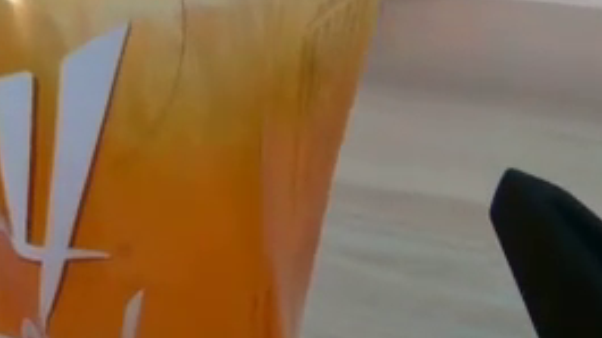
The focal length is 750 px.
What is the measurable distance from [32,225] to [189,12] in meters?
0.04

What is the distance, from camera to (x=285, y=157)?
103mm

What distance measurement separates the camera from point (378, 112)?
363mm

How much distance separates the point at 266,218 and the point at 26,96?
38mm

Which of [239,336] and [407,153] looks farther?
[407,153]

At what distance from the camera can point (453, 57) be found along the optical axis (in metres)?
0.41

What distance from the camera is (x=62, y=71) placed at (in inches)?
3.27

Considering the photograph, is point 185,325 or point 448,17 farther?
point 448,17

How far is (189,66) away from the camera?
0.09 m

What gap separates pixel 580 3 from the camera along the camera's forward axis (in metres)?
0.47

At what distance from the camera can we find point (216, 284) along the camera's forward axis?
0.346 feet

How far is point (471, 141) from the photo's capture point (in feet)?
1.15

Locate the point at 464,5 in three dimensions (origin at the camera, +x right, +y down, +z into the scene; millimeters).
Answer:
(90, -93, 462)

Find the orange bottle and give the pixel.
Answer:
(148, 207)

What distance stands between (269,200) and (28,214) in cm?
3.3

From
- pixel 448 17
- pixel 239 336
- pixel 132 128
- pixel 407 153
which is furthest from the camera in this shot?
pixel 448 17

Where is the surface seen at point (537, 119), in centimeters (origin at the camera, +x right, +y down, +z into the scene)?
(10.4, -2.2, 36.6)
